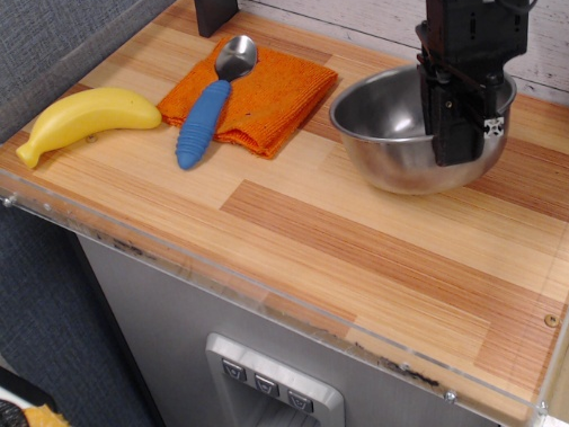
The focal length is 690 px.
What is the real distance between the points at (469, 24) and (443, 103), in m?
0.043
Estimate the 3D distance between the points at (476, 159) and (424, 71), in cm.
5.7
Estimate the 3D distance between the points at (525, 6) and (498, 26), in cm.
1.7
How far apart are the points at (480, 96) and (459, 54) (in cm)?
2.4
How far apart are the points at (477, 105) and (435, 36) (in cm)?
4.5
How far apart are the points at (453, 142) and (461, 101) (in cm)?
2.4
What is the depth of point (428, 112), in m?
0.389
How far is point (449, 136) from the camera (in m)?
0.368
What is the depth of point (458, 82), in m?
0.358
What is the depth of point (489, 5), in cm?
34.4
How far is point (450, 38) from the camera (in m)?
0.347
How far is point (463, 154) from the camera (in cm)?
38.3
